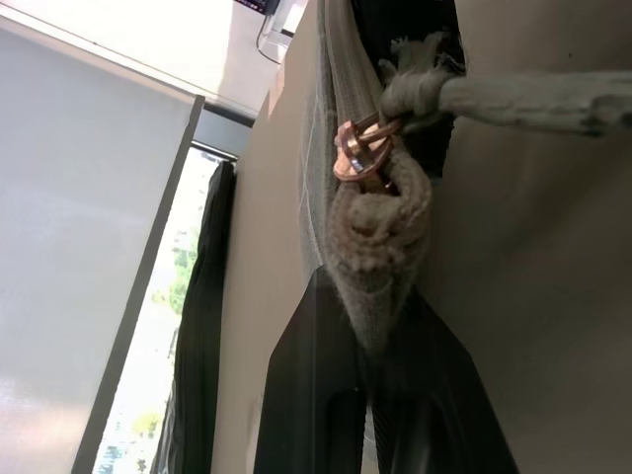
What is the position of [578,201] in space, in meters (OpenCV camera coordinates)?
(0.063, -0.009, 0.093)

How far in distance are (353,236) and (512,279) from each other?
63 mm

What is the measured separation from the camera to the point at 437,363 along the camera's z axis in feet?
0.200

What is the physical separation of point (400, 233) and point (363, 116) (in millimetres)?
33

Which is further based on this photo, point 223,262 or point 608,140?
point 223,262

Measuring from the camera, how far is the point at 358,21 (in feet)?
0.304

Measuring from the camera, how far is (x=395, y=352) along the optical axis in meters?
0.063

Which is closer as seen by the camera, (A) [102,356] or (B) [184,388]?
(B) [184,388]

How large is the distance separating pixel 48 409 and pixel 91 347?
0.121 m

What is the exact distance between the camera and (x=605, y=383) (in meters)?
0.077

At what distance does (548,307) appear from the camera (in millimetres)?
92

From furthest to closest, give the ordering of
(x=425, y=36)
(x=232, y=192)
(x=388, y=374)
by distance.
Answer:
1. (x=232, y=192)
2. (x=425, y=36)
3. (x=388, y=374)

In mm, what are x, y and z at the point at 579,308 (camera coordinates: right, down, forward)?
(58, 16, 85)

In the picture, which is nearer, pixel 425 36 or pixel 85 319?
pixel 425 36

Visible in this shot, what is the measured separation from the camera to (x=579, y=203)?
92 mm

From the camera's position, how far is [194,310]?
0.443 m

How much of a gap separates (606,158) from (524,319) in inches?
1.67

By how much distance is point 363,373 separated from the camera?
2.39 inches

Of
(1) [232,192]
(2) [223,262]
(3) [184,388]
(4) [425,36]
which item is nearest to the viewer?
(4) [425,36]

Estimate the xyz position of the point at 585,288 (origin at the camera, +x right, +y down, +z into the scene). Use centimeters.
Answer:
(6.0, 1.1, 8.6)

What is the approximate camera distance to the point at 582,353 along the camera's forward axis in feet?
0.270
